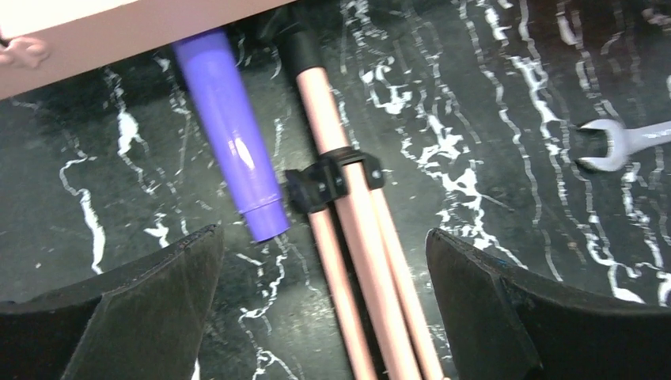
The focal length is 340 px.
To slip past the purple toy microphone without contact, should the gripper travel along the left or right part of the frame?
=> right
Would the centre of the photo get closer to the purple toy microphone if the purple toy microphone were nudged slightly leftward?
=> no
